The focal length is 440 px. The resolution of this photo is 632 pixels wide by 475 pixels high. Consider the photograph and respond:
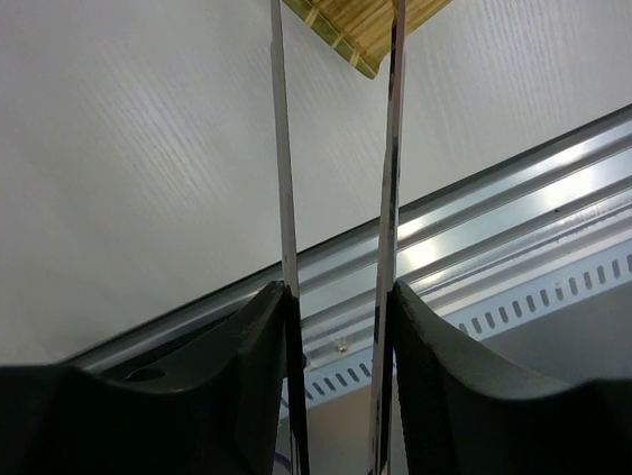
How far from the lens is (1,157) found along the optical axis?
0.27 m

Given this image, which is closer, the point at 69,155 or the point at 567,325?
the point at 69,155

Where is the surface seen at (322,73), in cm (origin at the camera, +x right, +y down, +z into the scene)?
(0.4, -9.3, 24.8)

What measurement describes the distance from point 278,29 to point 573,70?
172mm

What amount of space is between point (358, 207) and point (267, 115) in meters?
0.08

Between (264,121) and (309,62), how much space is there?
0.142 feet

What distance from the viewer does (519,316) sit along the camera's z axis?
1.105 feet

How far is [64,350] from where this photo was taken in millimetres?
352

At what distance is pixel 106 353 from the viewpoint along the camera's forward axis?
1.153ft

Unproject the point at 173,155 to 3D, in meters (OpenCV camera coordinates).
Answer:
(-0.087, -0.050, 0.272)

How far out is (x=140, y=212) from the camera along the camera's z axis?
291 mm

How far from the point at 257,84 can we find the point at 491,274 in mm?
209

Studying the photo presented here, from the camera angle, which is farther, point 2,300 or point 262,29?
point 2,300

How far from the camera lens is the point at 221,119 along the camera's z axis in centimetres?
26.1

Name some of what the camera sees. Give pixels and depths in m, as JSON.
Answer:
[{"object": "yellow woven tray", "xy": [351, 21], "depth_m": 0.211}]

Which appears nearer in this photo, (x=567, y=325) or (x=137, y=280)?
(x=137, y=280)

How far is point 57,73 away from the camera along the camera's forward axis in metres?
0.25

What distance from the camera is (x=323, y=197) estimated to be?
0.29m
